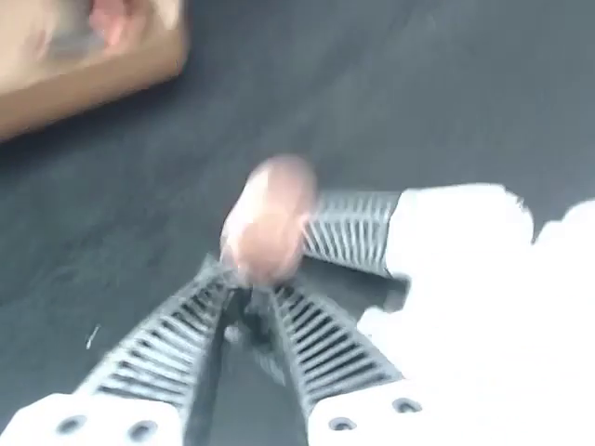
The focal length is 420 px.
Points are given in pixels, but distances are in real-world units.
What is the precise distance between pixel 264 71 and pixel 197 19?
2.08 inches

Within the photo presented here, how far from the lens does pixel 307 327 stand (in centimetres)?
9.9

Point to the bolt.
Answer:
[268,218]

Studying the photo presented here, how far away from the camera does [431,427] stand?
0.072 meters

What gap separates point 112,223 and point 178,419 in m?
0.174

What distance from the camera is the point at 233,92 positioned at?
25.4cm

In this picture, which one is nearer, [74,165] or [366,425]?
[366,425]

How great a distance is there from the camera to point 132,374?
0.085 meters

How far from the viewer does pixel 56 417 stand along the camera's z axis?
72mm

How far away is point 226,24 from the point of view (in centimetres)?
26.5

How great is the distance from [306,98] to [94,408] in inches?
8.54

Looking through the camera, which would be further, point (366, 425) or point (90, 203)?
point (90, 203)

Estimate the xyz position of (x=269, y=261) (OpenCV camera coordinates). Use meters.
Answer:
(-0.005, 0.012, 0.113)

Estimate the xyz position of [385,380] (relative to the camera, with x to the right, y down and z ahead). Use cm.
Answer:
(1.9, 3.3, 8.5)

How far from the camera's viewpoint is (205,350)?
9.3cm

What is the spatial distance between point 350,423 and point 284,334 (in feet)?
0.089

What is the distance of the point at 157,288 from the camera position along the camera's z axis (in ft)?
0.722
